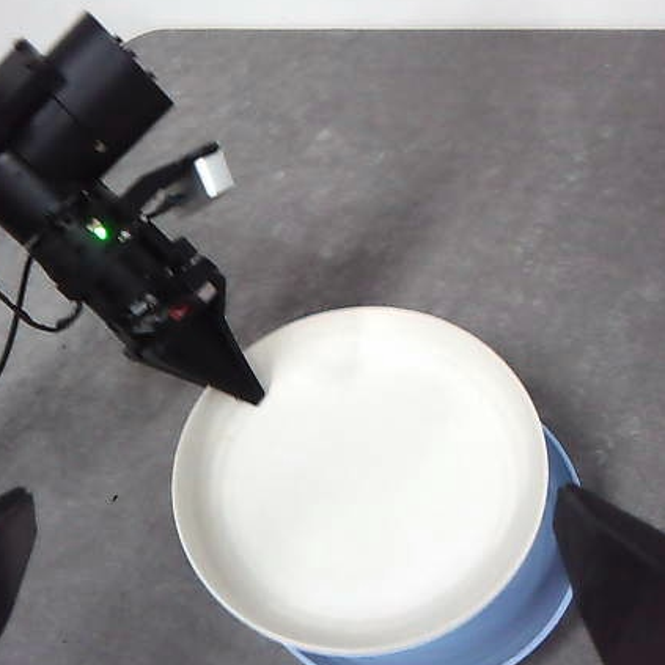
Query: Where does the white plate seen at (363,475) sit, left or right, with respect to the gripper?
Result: right
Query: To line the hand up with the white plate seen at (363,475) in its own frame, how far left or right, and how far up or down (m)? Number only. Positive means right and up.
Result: [0.038, -0.139]
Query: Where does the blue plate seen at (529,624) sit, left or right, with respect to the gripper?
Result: right
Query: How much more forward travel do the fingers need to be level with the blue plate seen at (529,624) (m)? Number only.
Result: 0.190
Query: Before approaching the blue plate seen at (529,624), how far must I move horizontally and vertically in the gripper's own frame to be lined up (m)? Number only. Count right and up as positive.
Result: [0.123, -0.203]
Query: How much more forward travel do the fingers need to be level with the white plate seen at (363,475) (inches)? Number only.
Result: 9.1
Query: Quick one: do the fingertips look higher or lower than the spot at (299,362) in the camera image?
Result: lower
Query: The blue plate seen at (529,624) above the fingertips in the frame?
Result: no
